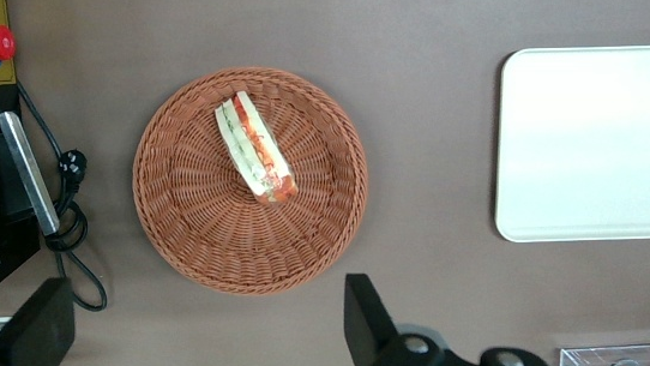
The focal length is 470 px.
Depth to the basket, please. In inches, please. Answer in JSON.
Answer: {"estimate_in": 24.7}
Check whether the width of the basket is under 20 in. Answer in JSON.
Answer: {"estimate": true}
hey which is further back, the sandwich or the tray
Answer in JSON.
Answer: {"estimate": "tray"}
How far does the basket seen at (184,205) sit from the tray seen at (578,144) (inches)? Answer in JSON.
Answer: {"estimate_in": 21.3}
